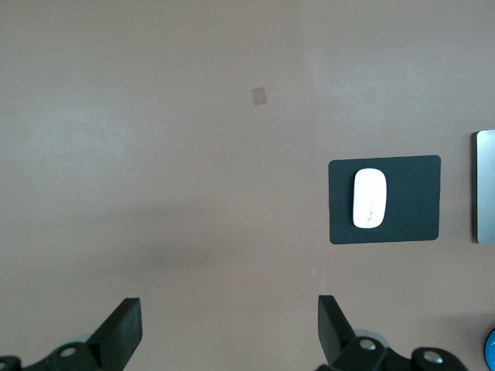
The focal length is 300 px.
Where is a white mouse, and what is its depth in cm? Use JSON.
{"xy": [370, 182], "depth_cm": 54.4}
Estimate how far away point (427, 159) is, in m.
0.549
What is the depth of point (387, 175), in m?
0.557
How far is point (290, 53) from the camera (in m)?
0.531
